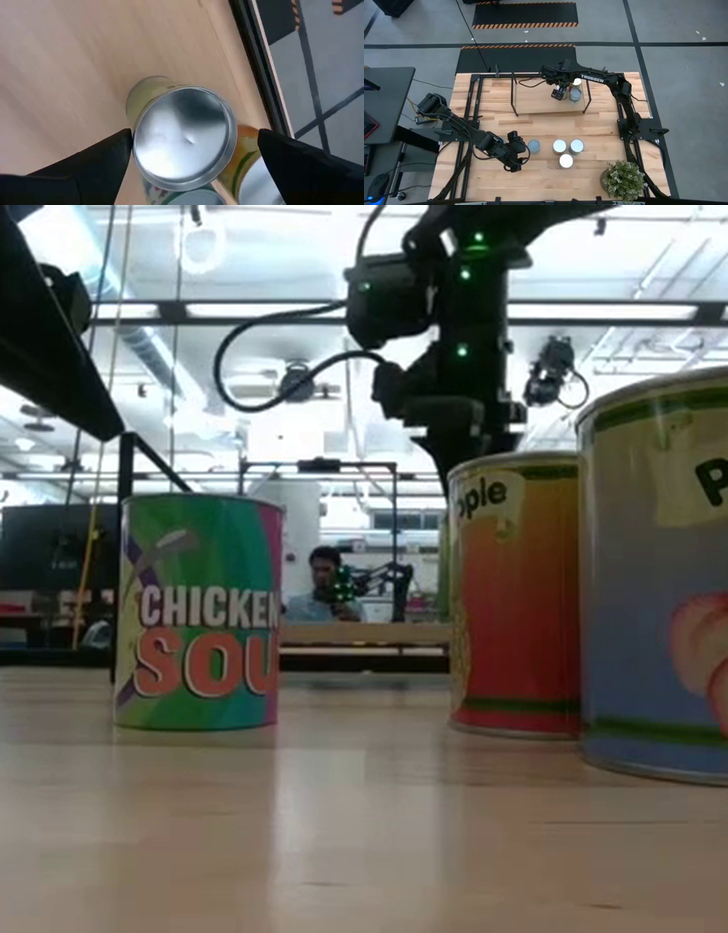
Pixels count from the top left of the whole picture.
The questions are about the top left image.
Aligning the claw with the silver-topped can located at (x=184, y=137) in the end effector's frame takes 0.8 cm left and 0.6 cm down.
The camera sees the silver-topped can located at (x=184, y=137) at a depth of 11.9 cm.
